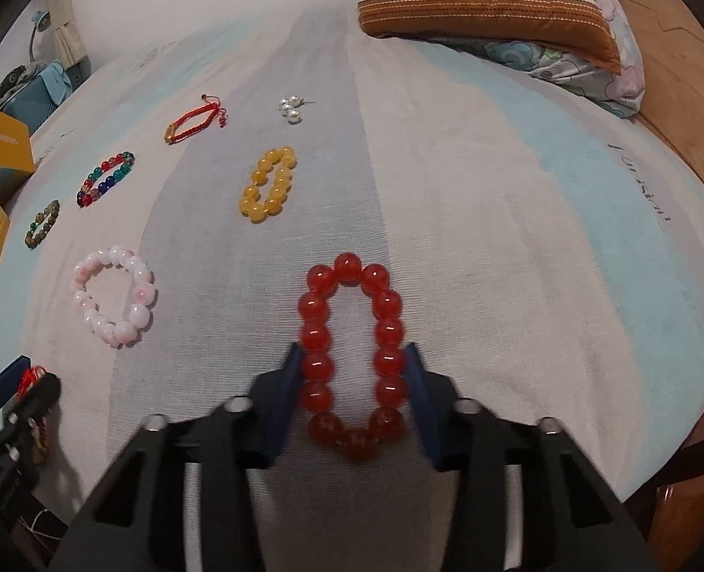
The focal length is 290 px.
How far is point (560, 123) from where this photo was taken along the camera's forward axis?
9.58 inches

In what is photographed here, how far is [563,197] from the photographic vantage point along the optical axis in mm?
165

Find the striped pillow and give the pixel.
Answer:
[483, 23]

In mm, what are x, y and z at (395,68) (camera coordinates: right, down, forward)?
(59, -302, 311)

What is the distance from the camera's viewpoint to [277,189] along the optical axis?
0.156m

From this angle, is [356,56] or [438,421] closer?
[438,421]

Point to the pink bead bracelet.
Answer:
(114,297)

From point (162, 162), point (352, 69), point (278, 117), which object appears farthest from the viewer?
point (352, 69)

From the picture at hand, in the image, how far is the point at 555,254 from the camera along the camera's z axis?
0.139m

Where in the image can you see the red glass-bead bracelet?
(351,355)

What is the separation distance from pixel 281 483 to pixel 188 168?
0.676 ft

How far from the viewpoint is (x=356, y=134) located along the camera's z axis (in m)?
0.193

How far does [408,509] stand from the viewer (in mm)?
81

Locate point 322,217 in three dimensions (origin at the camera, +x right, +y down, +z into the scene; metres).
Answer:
(-0.016, -0.036, 0.149)

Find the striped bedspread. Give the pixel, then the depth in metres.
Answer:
[511,220], 0.151 metres

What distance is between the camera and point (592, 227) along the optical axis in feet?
0.496

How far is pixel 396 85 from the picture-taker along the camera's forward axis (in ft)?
0.854

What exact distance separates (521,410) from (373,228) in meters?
0.114

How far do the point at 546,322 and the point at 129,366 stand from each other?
0.206 m

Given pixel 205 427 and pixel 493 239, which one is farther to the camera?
pixel 493 239

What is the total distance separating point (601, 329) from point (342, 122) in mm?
233
